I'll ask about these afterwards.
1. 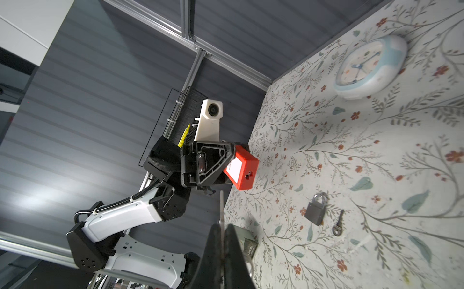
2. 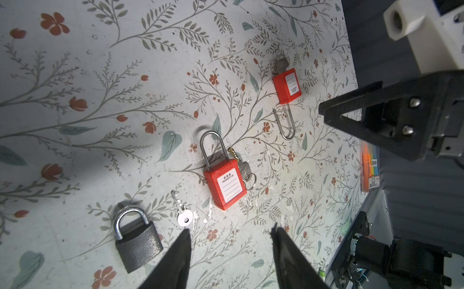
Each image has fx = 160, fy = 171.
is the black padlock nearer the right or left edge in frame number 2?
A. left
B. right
A. left
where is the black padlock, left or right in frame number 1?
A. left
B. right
B. right
